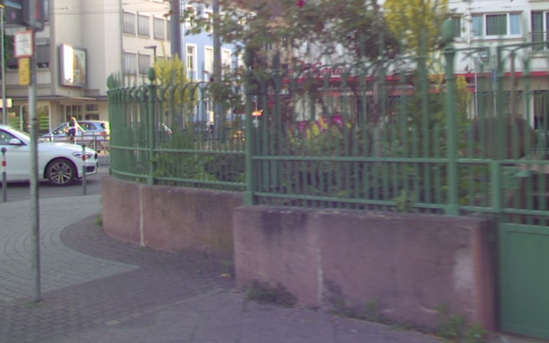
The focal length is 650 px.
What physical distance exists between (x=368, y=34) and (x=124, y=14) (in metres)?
48.1

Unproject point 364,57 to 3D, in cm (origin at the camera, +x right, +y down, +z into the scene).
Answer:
(64, -79, 460)

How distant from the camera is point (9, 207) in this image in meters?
11.3

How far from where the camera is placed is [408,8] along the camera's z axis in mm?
4605

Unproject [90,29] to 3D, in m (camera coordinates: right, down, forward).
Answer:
(-13.78, -10.38, 48.45)

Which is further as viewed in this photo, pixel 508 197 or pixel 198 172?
pixel 198 172

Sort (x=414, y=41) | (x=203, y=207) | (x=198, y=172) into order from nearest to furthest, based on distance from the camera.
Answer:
(x=414, y=41)
(x=203, y=207)
(x=198, y=172)

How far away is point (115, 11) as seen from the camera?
4930cm

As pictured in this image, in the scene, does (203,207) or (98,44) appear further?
(98,44)

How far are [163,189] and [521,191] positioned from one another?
3.79 m

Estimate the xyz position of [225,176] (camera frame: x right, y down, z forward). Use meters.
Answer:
(-0.56, 0.05, 7.62)

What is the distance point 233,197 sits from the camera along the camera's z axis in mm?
5970

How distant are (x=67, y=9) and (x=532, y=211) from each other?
4688 cm

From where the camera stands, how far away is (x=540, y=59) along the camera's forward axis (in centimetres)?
377

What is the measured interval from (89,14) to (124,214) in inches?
1757

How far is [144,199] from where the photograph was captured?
22.5 ft

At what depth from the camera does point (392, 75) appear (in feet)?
16.0

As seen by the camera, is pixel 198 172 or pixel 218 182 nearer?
pixel 218 182

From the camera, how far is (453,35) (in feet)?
13.2

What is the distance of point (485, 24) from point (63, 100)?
45.1m

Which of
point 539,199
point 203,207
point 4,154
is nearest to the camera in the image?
point 539,199

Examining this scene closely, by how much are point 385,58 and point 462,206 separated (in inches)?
61.6

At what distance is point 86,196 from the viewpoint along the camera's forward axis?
42.5 feet
